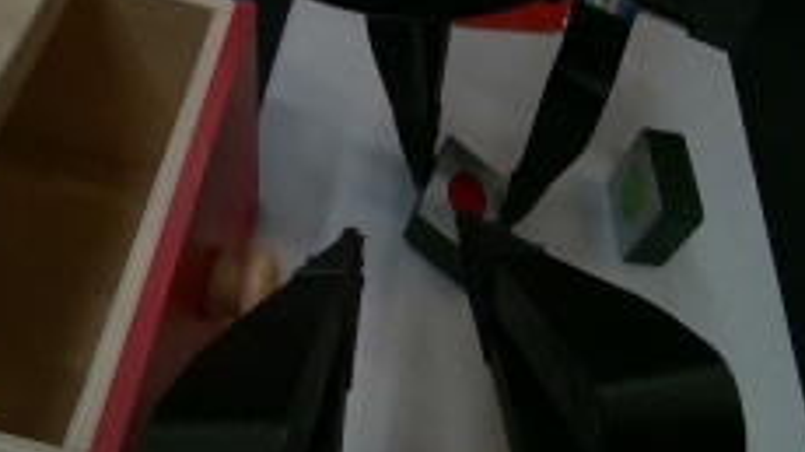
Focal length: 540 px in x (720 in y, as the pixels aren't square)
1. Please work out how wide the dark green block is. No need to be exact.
4 centimeters
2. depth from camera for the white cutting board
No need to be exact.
27 centimeters
